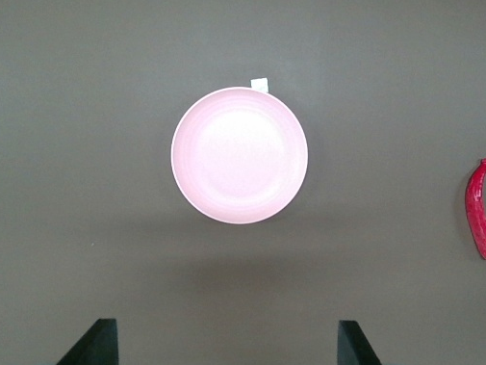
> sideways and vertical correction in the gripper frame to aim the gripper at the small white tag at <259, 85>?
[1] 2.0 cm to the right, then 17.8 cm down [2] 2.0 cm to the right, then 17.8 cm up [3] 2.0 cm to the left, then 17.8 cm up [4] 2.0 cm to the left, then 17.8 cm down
2
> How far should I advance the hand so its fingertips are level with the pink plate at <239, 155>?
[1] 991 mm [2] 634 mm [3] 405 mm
3
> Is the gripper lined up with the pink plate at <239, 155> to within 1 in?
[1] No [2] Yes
1
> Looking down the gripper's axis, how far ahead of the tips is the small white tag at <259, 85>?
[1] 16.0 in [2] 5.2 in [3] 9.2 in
1
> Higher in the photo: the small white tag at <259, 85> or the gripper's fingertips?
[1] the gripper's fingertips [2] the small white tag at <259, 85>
2
